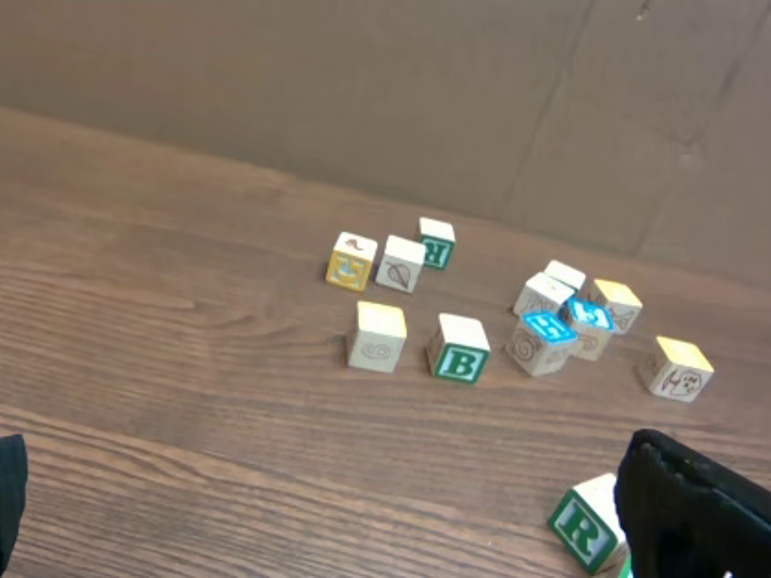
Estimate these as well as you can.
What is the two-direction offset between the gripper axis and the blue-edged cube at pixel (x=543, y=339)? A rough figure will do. right by 0.17 meters, down by 0.16 meters
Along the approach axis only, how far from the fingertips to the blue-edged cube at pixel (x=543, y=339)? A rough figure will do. 0.27 meters
